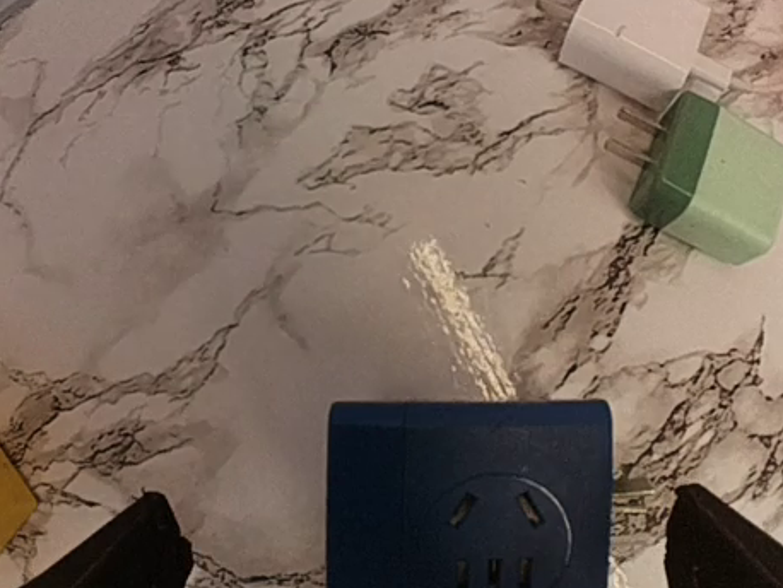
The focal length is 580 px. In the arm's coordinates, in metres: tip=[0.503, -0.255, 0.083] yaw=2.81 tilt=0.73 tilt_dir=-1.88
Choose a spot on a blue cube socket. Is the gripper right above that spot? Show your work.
Blue cube socket: at (469, 510)
Going straight down, the gripper lands at: (425, 517)
Error right in the picture ~ 0.009 m
Error up in the picture ~ 0.001 m
Picture right, in the arm's axes = (cos(yaw), sin(yaw)) = (cos(2.81), sin(2.81)) = (-0.946, 0.326)
Picture up, in the arm's axes = (-sin(yaw), cos(yaw)) = (-0.326, -0.946)
Move = error right * picture right + error up * picture up = 0.009 * (-0.946, 0.326) + 0.001 * (-0.326, -0.946) = (-0.009, 0.002) m
Goal = tip + move = (0.503, -0.255) + (-0.009, 0.002) = (0.494, -0.253) m
Length of the move = sqrt((-0.009)**2 + 0.002**2) = 0.009 m
Lined up (within 0.02 m)? 0.009 < 0.02, so yes
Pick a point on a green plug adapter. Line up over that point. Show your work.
Green plug adapter: at (712, 185)
Going straight down, the gripper lands at: (425, 517)
Error right in the picture ~ 0.086 m
Error up in the picture ~ 0.081 m
Picture right, in the arm's axes = (cos(yaw), sin(yaw)) = (cos(2.81), sin(2.81)) = (-0.946, 0.326)
Picture up, in the arm's axes = (-sin(yaw), cos(yaw)) = (-0.326, -0.946)
Move = error right * picture right + error up * picture up = 0.086 * (-0.946, 0.326) + 0.081 * (-0.326, -0.946) = (-0.108, -0.049) m
Goal = tip + move = (0.503, -0.255) + (-0.108, -0.049) = (0.395, -0.304) m
Length of the move = sqrt((-0.108)**2 + (-0.049)**2) = 0.119 m
Lined up before moving (within 0.02 m)? 0.119 >= 0.02, so no
